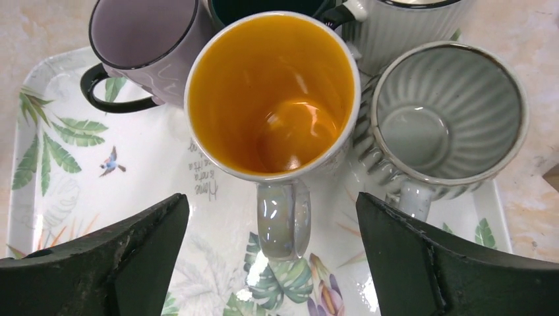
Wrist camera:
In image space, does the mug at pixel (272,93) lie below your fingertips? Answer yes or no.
no

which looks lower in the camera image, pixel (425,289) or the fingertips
pixel (425,289)

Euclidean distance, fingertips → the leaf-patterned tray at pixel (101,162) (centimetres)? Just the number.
23.2

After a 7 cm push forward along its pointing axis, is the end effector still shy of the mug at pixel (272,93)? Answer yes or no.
yes

